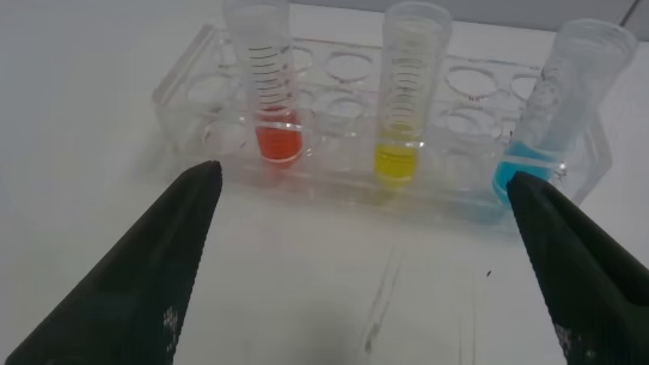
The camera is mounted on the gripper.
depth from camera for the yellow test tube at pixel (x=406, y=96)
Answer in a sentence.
I'd estimate 20.7 cm.
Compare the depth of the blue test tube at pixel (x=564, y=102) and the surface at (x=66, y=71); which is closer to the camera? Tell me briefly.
Looks like the blue test tube at pixel (x=564, y=102).
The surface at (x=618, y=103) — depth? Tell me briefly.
32.2 cm or so.
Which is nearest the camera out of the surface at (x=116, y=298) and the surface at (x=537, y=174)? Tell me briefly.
the surface at (x=116, y=298)
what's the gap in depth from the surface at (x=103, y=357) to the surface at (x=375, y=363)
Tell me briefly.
Around 13.3 cm deeper.
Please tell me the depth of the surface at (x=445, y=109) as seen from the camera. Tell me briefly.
Estimated at 29.3 cm.
